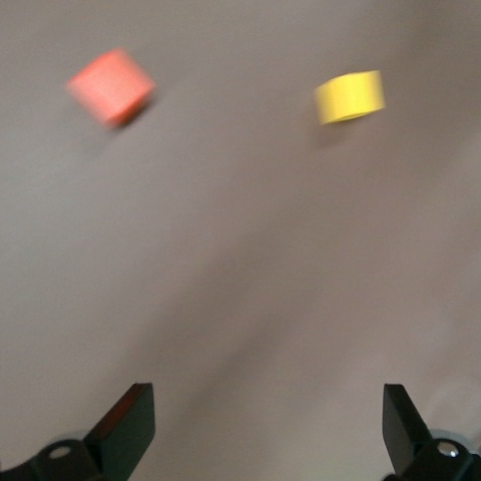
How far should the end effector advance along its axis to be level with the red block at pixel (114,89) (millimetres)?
251 mm ahead.

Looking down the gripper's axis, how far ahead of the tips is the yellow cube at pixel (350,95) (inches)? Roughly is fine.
14 in along the approach axis.

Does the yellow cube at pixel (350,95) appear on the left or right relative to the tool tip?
Right for the yellow cube at pixel (350,95).

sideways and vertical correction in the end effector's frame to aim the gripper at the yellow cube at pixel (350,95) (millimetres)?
Go 81 mm right and 223 mm up.

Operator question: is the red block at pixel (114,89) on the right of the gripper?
no

